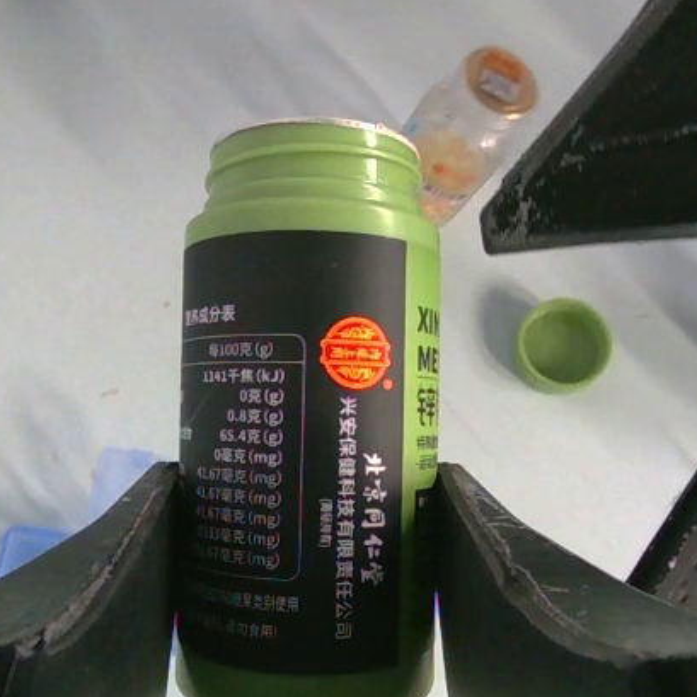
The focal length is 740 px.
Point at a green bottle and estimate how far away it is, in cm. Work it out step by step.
Pixel: (314, 322)
Endpoints: (179, 422), (436, 427)
Span in the image = √((436 − 179)² + (427 − 422)²) = 257 px
Actual span ≈ 4.5 cm
Distance from the camera = focal length × actual span / span in the image = 740 × 4.5 / 257 = 13.0 cm
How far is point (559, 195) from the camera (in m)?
0.185
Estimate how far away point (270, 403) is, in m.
0.119
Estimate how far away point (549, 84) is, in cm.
48.0
